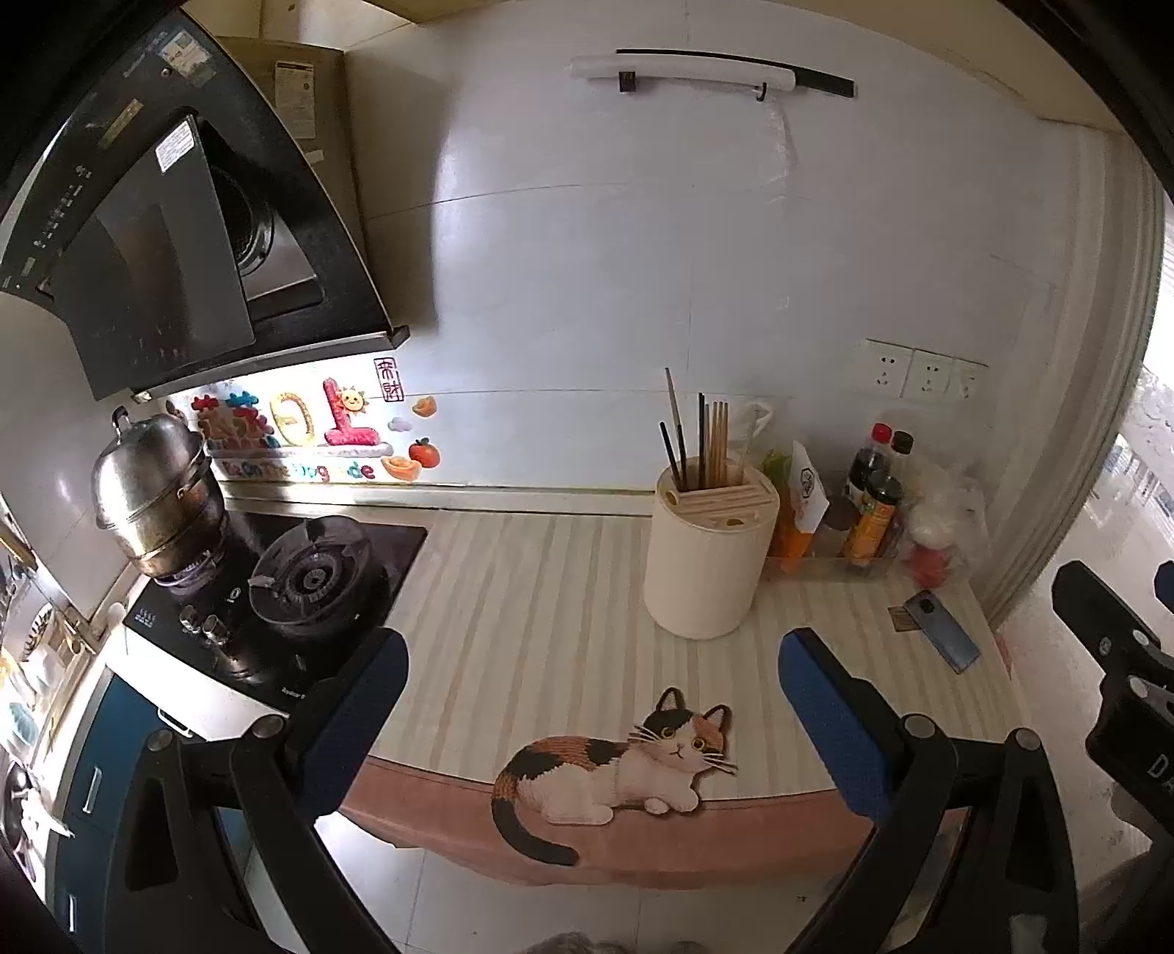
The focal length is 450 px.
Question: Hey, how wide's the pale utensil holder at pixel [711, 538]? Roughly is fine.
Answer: 131mm

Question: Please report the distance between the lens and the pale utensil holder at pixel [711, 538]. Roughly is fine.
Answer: 437mm

